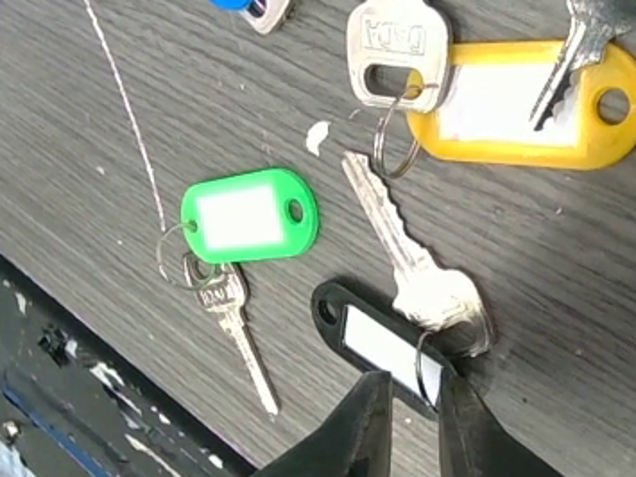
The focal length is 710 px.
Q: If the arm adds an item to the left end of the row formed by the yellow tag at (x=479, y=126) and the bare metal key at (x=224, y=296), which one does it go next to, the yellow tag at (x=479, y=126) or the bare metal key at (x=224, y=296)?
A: the bare metal key
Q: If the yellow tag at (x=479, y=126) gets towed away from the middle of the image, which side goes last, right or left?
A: left
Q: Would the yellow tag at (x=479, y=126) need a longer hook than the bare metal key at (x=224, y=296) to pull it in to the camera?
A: no
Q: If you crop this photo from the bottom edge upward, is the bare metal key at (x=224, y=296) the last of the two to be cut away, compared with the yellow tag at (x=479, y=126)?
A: no
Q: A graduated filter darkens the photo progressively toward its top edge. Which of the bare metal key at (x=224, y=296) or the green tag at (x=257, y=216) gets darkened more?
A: the green tag
